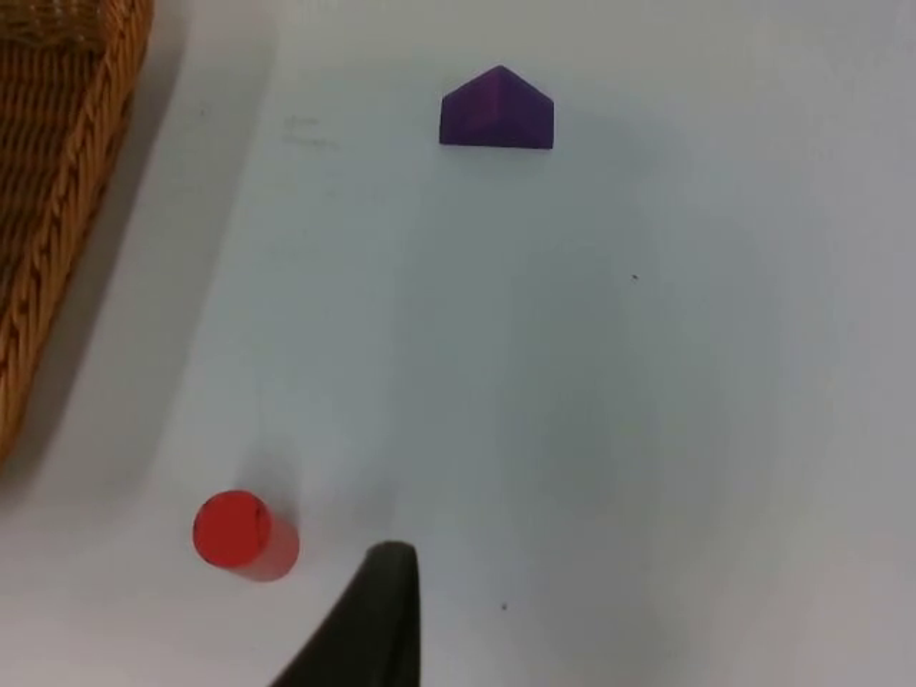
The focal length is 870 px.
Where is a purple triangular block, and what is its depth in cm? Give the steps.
Position in the image: (497, 109)
Edges: (440, 104), (553, 109)
Apparent span = sqrt((553 - 440)**2 + (109 - 104)**2) = 113 px
Actual span ~ 5.9 cm
Depth = focal length * actual span / apparent span = 870 * 5.9 / 113 = 45.4 cm
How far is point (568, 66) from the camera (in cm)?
47.6
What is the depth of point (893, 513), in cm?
39.0
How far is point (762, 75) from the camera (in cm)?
47.5
